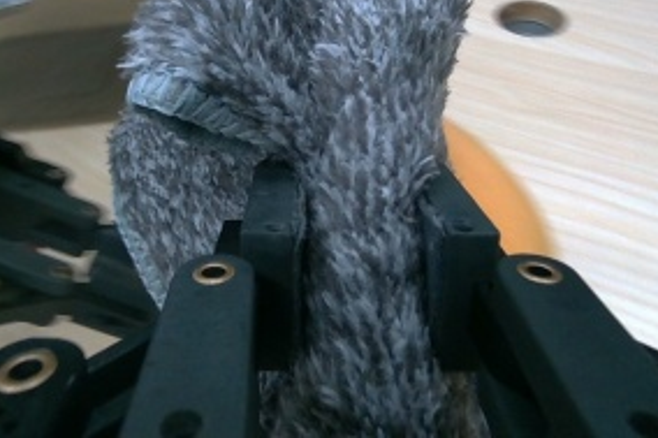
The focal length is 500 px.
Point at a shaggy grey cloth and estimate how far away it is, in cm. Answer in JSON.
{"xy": [334, 56], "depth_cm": 8.8}
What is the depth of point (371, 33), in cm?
8.8
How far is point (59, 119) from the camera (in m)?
0.34
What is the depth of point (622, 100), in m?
0.31
